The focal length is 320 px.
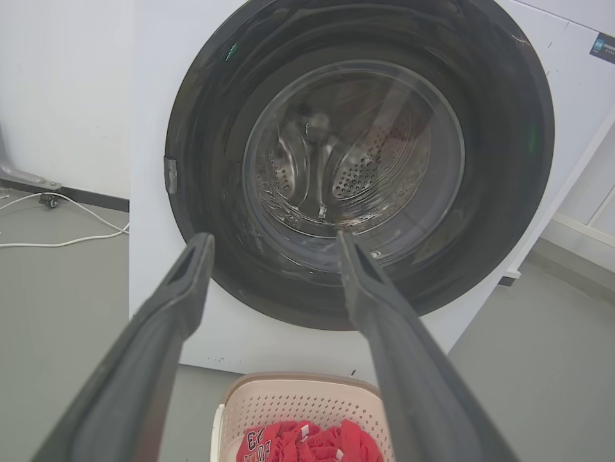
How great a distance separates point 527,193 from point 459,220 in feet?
0.288

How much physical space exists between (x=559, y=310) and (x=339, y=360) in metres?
1.111

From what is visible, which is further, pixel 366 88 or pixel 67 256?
pixel 67 256

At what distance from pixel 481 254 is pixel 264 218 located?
324 mm

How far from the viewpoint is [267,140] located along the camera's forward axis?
0.438 metres

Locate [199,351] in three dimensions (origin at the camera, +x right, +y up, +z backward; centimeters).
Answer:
(-21.3, -23.9, -60.9)

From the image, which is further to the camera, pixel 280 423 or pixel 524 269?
pixel 524 269

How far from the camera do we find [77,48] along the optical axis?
820 mm

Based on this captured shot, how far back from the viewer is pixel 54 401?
20.74 inches

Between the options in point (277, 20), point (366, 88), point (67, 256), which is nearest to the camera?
point (277, 20)

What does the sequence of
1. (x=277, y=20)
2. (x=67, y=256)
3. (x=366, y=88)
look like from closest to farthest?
1. (x=277, y=20)
2. (x=366, y=88)
3. (x=67, y=256)

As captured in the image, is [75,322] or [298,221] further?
[75,322]

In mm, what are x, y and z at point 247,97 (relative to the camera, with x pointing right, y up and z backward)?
(-73, 162, -375)

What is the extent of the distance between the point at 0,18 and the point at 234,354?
3.711 ft

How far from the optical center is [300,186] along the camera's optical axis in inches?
19.79

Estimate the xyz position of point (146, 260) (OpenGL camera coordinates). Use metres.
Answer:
(-0.265, -0.050, -0.497)

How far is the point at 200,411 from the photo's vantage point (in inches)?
23.21

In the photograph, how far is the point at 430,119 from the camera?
43.2cm

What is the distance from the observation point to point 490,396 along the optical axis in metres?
0.816

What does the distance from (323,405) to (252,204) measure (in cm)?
38.8

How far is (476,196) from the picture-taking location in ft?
1.463

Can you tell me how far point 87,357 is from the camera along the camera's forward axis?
2.002 feet

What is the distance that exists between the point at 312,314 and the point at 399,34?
0.405m
